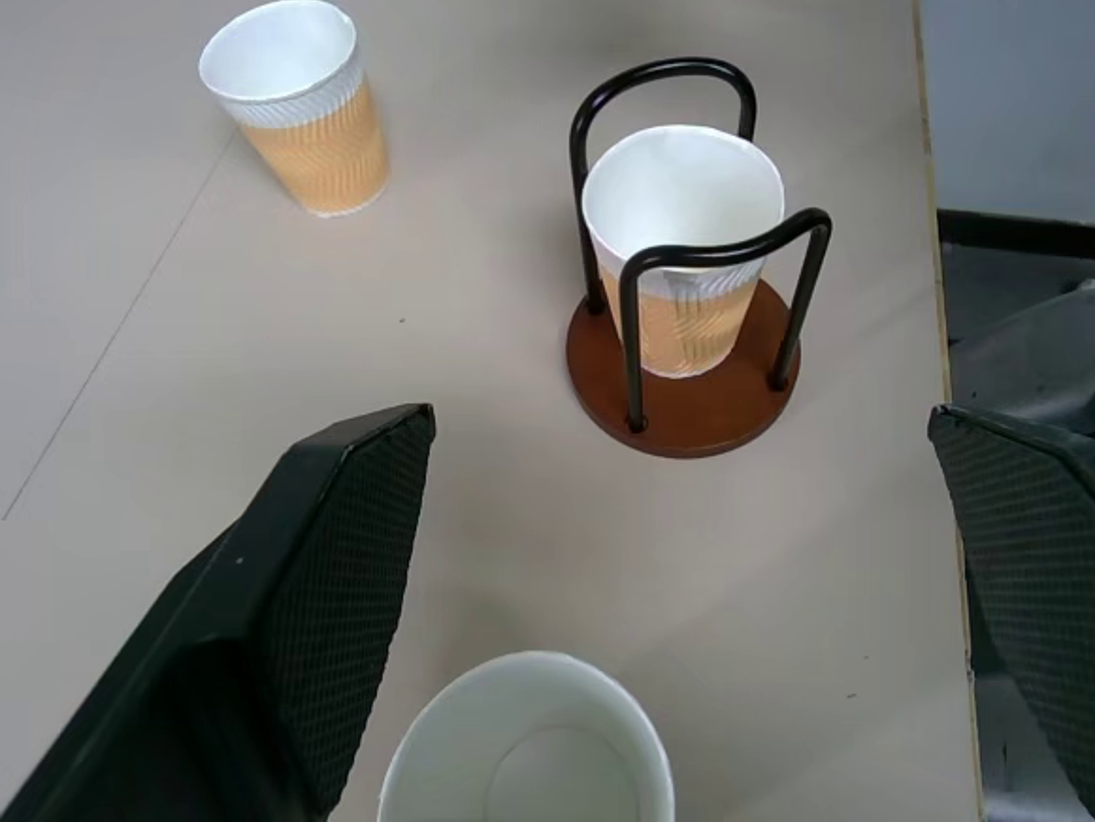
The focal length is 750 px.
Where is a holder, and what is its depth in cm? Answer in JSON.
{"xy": [722, 408], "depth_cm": 32.0}
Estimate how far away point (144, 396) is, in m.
0.355
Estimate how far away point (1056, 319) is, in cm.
48.3
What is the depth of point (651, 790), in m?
0.189
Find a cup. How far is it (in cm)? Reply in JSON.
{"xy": [283, 68], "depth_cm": 36.6}
